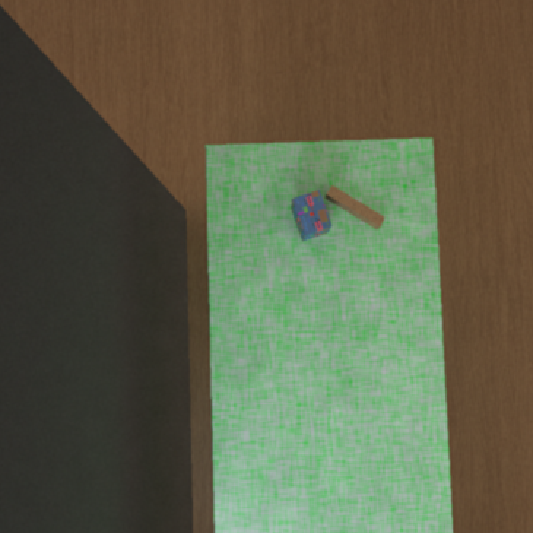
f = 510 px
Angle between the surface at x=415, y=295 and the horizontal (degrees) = 0
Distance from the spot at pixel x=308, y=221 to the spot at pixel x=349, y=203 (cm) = 13
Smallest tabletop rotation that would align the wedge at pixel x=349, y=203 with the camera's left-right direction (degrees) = 32
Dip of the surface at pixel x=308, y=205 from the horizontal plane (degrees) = 0
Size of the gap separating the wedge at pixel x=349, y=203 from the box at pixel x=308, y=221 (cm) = 2
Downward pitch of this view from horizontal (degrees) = 85
